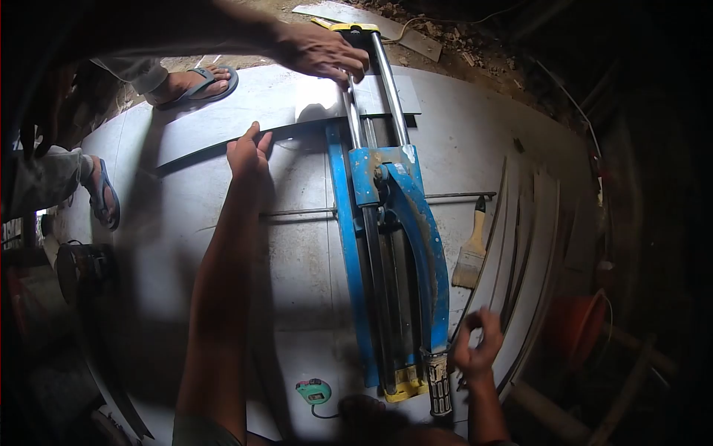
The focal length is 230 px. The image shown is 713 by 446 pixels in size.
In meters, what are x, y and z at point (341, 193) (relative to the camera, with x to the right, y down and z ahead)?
(-0.017, -0.083, 0.406)

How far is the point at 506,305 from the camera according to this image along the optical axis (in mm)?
471

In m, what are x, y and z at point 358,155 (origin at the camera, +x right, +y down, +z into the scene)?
(0.010, -0.129, 0.332)

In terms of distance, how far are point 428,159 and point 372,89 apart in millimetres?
193

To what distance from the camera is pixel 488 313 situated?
0.26 metres

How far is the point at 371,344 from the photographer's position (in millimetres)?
433

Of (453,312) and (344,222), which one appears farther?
(453,312)

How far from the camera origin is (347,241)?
16.38 inches

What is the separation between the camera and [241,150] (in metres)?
0.33

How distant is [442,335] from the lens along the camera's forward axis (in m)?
0.25

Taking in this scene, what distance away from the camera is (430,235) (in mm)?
245

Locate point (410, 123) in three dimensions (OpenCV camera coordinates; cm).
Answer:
(13.0, -25.7, 44.7)

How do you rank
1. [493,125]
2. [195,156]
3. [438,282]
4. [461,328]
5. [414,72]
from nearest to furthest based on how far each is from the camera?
1. [438,282]
2. [461,328]
3. [195,156]
4. [414,72]
5. [493,125]

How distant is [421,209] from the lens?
25.9cm

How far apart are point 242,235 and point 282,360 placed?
0.30 m

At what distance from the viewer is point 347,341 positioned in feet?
1.49

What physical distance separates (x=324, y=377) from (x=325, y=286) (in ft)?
0.74

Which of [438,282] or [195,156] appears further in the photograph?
[195,156]

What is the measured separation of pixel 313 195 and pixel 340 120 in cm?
15.7

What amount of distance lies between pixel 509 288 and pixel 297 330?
20.37 inches

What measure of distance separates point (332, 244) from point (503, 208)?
1.367 feet

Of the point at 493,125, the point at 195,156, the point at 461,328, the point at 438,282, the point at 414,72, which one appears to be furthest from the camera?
the point at 493,125

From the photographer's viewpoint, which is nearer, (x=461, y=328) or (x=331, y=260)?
(x=461, y=328)
